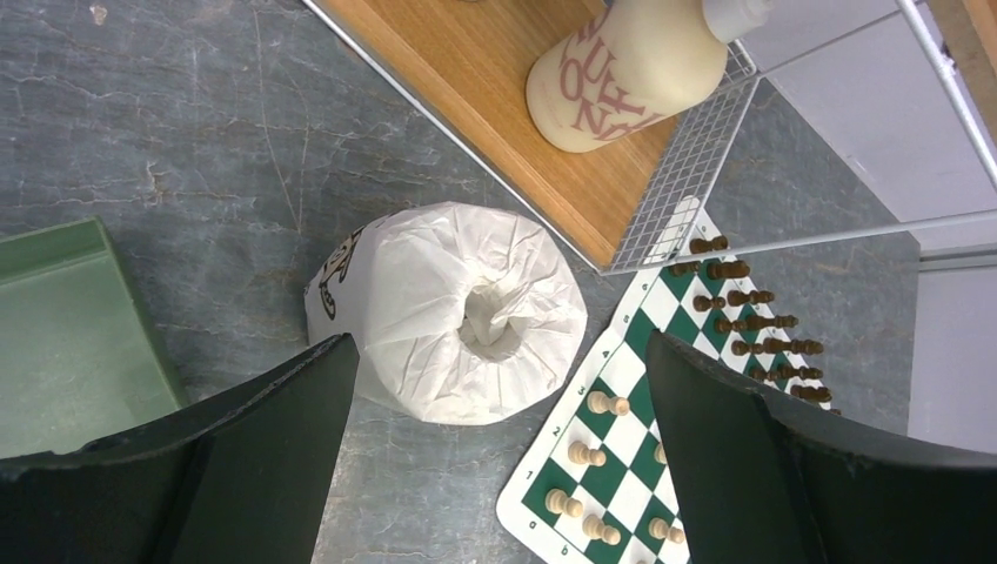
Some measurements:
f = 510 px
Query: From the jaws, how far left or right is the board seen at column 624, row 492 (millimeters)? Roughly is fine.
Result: 96 mm to the right
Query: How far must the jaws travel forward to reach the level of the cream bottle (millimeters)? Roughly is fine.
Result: roughly 193 mm
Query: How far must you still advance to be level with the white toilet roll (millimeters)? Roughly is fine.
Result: roughly 53 mm
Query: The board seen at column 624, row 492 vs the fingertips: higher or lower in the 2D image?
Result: lower
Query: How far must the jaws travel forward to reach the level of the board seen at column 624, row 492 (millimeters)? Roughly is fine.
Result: roughly 47 mm
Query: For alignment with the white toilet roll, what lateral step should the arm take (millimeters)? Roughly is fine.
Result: 22 mm to the left
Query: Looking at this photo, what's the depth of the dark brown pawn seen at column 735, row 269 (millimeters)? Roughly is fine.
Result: roughly 460 mm
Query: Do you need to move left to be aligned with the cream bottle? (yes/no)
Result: no
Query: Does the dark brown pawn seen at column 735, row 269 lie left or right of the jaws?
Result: right
